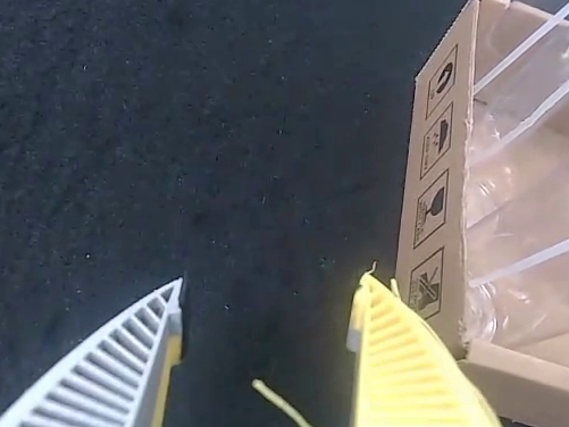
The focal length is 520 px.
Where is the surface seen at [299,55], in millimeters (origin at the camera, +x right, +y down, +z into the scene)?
(7, -79, 261)

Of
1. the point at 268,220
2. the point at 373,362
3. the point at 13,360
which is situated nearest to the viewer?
the point at 373,362

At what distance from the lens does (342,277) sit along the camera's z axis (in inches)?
8.10

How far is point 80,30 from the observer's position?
0.235 m

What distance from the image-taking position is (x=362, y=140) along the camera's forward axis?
0.244 meters

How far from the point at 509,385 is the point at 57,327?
14.1cm

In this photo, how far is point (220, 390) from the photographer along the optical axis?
0.173 meters

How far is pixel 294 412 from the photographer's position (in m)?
0.175

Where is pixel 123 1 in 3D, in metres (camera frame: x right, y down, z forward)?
(-0.079, -0.104, 0.251)

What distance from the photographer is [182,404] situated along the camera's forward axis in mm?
168

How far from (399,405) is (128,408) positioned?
48mm

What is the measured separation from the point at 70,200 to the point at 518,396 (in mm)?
165

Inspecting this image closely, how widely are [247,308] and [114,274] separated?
50 millimetres

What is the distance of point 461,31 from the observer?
0.213 meters

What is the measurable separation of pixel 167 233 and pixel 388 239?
9.2 centimetres

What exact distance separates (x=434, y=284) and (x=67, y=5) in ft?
0.677

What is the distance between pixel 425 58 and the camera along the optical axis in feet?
0.923

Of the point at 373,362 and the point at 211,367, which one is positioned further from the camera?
the point at 211,367

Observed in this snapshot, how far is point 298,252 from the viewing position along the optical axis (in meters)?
0.206

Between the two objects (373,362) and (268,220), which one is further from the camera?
(268,220)

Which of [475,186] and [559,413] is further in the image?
[475,186]

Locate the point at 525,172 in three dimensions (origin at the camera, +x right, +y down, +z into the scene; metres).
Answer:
(0.103, -0.018, 0.231)

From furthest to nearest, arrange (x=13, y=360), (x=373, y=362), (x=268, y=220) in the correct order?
(x=268, y=220), (x=13, y=360), (x=373, y=362)
